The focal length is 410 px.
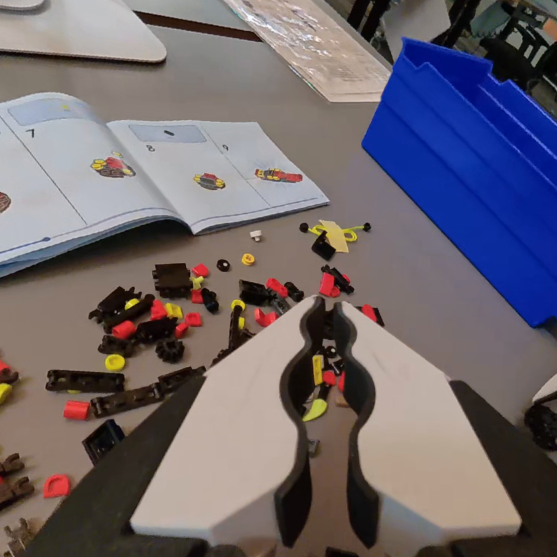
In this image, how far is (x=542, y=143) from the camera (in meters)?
0.49

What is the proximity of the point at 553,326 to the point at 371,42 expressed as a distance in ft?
11.65

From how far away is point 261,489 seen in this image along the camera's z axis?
0.217ft

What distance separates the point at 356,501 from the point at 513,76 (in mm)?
3800

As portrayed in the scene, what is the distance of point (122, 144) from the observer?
11.87 inches

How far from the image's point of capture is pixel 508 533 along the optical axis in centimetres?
5.4

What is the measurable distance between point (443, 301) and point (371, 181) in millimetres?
152

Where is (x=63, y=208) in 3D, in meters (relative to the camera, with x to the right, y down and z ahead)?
(-0.104, -0.032, 0.229)

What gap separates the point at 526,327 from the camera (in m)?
0.36

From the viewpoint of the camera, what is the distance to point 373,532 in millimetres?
68

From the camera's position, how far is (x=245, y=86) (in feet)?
1.44

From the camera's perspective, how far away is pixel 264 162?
36.1 cm

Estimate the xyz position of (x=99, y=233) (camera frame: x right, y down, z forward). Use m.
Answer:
(-0.086, -0.019, 0.224)

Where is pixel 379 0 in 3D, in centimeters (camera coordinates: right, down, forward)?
(71.8, -182.5, 297.3)

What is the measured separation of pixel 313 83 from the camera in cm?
51.0

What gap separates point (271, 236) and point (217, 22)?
324mm
